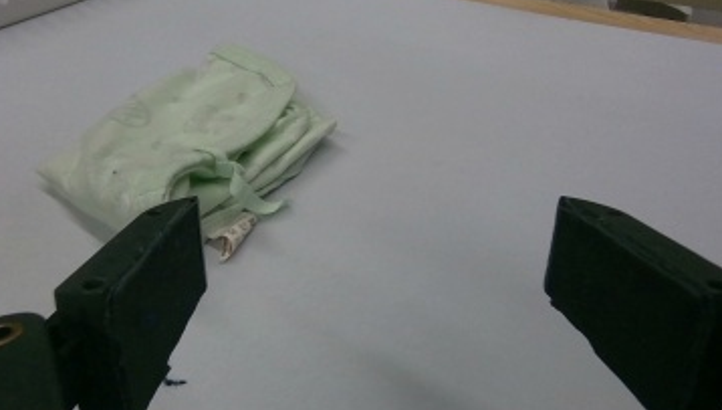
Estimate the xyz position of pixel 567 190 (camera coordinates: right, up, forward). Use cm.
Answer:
(9.3, 0.7, 20.3)

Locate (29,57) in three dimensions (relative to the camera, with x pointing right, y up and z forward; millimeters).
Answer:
(-252, 112, 312)

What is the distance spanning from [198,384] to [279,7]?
33.0 centimetres

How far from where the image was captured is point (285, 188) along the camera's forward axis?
0.679 ft

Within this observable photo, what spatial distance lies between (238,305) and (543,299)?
0.363 ft

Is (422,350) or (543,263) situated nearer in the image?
(422,350)

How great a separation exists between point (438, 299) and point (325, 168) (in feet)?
0.290

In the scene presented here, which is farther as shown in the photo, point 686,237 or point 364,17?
point 364,17

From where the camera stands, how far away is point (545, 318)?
158 mm

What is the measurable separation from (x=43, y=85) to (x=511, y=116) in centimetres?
30.2

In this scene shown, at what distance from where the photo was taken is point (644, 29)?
380mm

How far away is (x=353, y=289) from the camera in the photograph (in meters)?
0.166

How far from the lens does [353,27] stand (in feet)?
1.118

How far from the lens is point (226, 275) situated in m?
0.170

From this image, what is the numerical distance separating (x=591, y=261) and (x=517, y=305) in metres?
0.080

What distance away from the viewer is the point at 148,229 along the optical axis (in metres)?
0.078

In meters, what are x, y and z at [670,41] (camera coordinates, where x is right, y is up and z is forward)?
(0.218, 0.116, 0.316)

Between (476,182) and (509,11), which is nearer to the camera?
(476,182)

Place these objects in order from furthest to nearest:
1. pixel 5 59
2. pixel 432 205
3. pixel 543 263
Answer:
1. pixel 5 59
2. pixel 432 205
3. pixel 543 263

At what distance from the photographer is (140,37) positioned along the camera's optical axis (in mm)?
335

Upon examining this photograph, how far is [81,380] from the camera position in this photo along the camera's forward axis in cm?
6.4

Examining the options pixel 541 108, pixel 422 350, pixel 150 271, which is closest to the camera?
pixel 150 271

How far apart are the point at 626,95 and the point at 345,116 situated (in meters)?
0.165
